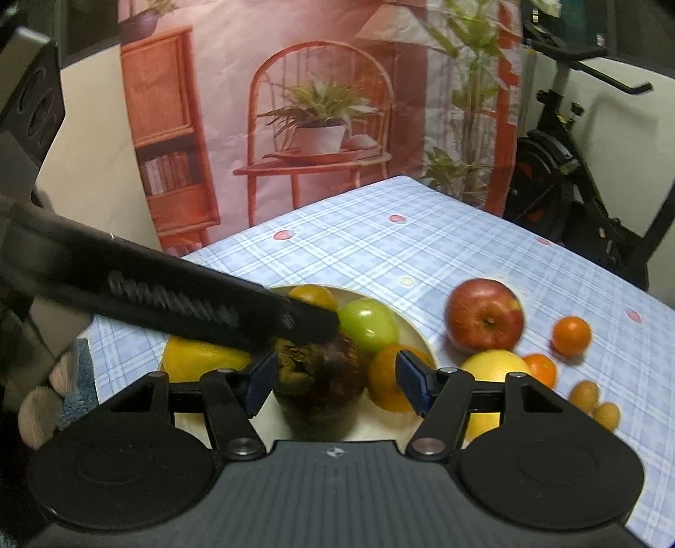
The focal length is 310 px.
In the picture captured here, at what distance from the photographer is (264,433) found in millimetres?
180

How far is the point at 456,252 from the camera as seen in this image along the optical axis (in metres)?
0.355

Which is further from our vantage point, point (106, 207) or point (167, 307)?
point (106, 207)

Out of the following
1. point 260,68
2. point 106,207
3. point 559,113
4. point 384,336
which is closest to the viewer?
point 384,336

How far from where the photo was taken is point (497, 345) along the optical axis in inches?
7.84

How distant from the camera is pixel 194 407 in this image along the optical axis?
3.16 inches

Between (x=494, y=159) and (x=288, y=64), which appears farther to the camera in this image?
(x=494, y=159)

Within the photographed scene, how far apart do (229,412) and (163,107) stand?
84.9 cm

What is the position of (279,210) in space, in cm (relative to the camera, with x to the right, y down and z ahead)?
(-16.7, -19.9, 90.8)

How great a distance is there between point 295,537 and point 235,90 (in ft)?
2.822

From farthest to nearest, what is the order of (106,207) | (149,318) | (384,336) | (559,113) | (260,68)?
(559,113)
(106,207)
(260,68)
(384,336)
(149,318)

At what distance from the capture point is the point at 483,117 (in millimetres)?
866

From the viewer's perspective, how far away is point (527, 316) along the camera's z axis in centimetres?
26.0

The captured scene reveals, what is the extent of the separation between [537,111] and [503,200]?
1.744 ft

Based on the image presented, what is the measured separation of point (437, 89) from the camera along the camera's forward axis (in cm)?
79.1

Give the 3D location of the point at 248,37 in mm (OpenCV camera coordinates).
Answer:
(-219, -603, 597)

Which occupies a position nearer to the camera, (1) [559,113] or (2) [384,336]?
(2) [384,336]

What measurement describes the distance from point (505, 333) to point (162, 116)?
0.858 meters

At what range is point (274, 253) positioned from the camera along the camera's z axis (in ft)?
1.179

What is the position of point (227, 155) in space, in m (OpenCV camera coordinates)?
(-0.292, -0.331, 0.768)

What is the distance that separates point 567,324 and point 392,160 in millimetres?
801

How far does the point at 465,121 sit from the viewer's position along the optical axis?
86.5 cm

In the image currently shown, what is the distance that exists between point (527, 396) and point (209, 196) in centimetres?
88.5
